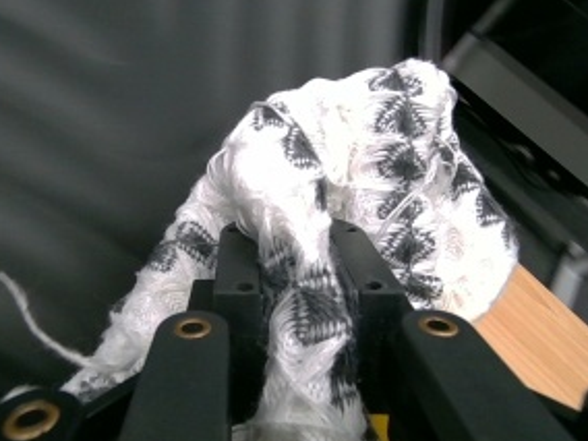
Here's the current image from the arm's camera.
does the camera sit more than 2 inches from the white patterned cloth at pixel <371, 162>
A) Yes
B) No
A) Yes

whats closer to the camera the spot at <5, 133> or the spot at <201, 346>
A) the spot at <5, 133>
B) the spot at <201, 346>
B) the spot at <201, 346>

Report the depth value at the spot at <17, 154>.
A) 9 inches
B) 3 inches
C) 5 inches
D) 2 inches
A) 9 inches

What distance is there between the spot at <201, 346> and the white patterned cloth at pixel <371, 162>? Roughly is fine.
3 inches

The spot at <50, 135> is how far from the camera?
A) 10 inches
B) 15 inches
A) 10 inches

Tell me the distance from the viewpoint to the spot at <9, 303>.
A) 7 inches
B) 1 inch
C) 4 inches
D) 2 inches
A) 7 inches

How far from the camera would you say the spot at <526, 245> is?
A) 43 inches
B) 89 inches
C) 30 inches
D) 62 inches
D) 62 inches

